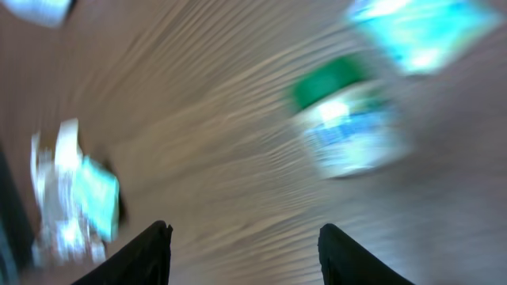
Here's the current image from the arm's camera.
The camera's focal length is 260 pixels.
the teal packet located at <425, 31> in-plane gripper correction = Right by 13.9 centimeters, then up by 6.7 centimeters.
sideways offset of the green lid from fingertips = Right by 8.3 centimeters.
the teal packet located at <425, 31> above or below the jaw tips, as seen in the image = Above.
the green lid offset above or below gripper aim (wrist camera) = Up by 3.1 centimeters.
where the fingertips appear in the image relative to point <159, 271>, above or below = Above.
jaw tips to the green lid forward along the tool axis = 17.1 centimeters.
